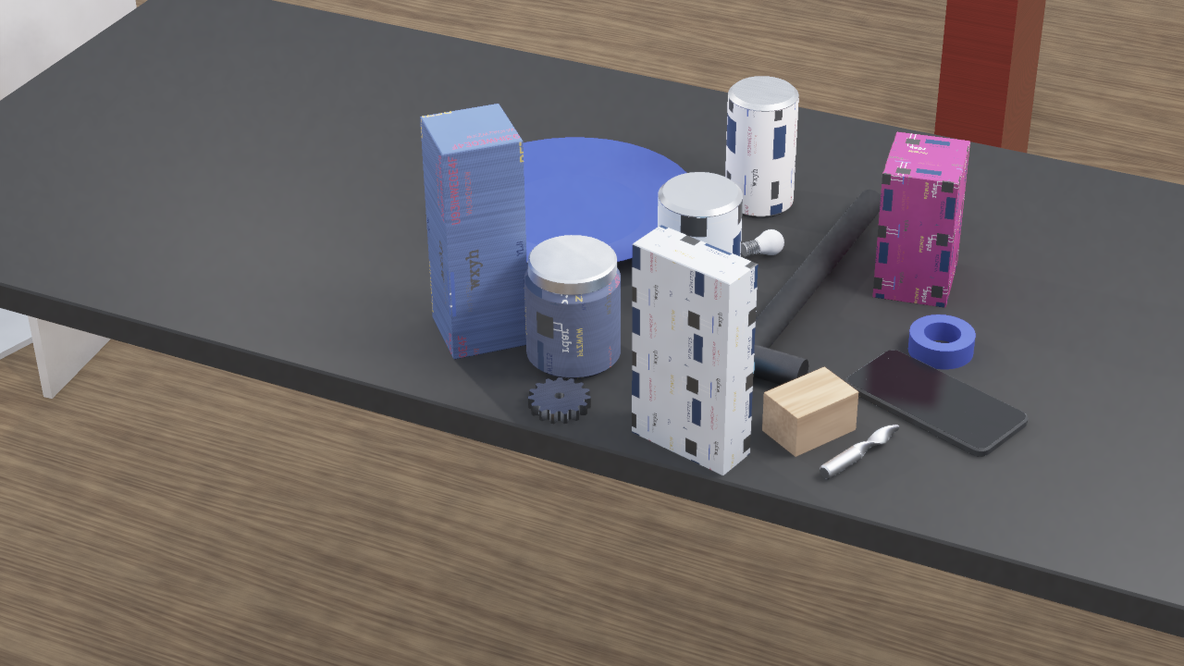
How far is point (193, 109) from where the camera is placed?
2.18 m

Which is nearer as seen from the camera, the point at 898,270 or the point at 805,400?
the point at 805,400

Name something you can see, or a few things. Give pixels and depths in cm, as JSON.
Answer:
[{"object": "box", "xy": [920, 218], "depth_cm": 181.0}]

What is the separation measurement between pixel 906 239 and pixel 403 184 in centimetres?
51.6

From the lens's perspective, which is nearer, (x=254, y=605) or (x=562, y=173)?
(x=562, y=173)

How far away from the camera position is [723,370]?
1.60m

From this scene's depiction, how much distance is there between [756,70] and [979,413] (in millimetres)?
2081

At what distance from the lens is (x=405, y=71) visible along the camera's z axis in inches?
88.35

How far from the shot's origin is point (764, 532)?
2655 mm

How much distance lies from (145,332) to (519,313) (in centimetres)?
34.2

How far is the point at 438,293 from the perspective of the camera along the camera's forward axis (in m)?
1.80

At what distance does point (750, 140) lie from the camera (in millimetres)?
1935

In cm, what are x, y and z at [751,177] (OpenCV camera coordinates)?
(15.1, -14.7, 195.6)

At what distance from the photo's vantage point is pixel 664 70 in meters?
3.72

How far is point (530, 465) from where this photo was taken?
2774mm

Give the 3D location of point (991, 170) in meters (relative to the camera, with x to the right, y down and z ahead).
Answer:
(0.396, -0.161, 2.056)

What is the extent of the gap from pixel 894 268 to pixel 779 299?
0.362 ft

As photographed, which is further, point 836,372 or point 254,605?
point 254,605
